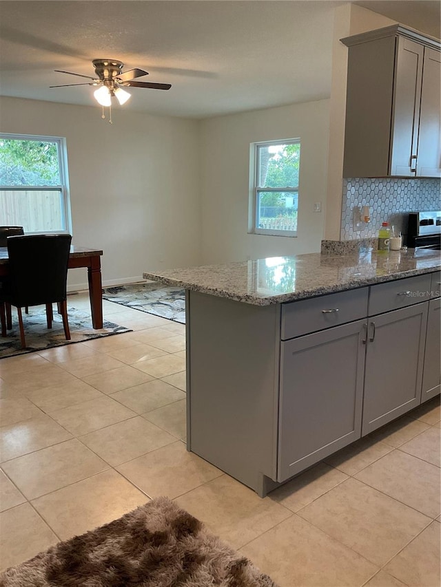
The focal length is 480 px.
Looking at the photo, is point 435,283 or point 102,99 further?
point 102,99

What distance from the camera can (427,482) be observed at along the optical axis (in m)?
2.19

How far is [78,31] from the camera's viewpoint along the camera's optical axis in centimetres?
334

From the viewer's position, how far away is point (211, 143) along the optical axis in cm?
725

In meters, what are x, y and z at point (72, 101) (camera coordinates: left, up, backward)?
(1.81, 2.34, -5.81)

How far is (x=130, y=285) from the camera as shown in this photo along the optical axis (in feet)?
22.5

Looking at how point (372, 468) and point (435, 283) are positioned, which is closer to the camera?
point (372, 468)

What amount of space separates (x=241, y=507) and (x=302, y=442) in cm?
38

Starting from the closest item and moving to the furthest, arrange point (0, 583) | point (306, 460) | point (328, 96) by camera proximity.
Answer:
point (0, 583)
point (306, 460)
point (328, 96)

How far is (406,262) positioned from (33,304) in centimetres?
300

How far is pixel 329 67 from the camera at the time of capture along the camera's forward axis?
422cm

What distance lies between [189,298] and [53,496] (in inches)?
41.7

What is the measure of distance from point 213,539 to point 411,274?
158 centimetres

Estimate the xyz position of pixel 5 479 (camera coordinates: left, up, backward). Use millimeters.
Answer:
(1000, -864, -2219)

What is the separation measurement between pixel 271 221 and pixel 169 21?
12.5 feet

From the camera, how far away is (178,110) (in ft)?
21.2

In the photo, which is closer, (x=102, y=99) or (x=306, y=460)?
(x=306, y=460)

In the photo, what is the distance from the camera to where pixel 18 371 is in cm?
355

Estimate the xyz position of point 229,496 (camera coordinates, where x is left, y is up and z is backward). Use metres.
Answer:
(-0.04, -0.89, -2.08)

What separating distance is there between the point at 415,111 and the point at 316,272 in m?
1.42

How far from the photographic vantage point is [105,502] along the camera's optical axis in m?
2.04

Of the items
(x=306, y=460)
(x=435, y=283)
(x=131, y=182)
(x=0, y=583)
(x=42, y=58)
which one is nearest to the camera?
(x=0, y=583)

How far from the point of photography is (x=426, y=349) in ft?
9.00
